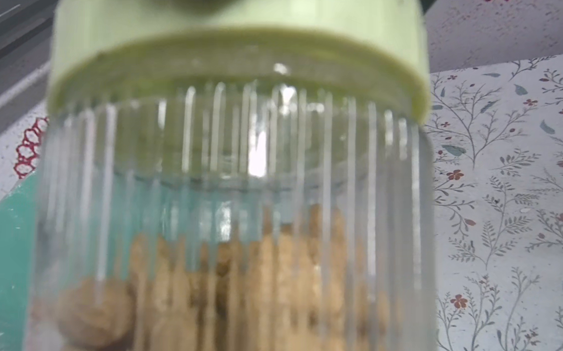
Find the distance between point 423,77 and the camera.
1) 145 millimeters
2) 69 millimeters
2) 69 millimeters
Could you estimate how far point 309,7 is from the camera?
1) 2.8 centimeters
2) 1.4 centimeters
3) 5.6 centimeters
3) 5.6 centimeters
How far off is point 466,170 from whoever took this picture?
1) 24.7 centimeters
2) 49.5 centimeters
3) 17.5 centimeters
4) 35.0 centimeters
2) 49.5 centimeters
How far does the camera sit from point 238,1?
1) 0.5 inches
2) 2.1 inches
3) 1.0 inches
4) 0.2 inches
2) 2.1 inches
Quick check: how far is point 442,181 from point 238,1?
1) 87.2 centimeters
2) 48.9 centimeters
2) 48.9 centimeters
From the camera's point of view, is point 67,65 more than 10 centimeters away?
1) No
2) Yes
1) No
